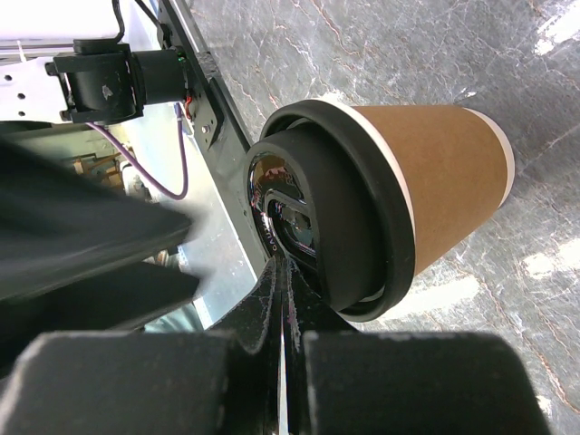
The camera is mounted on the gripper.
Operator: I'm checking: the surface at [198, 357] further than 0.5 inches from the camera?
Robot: yes
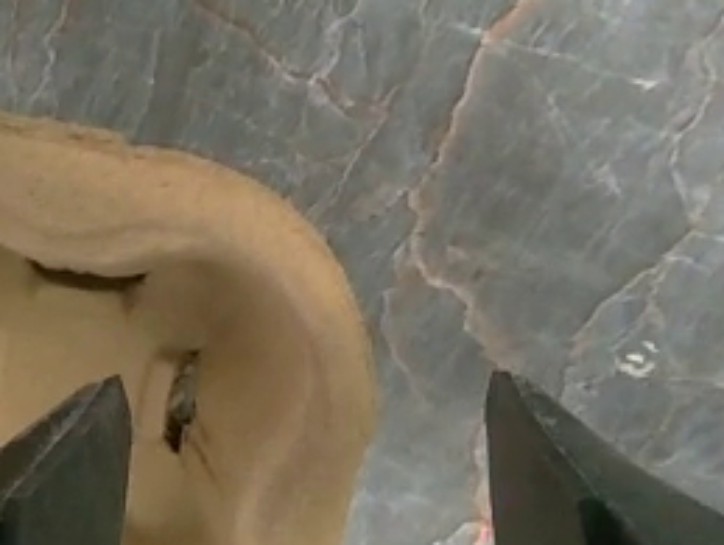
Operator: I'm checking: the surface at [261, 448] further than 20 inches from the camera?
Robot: no
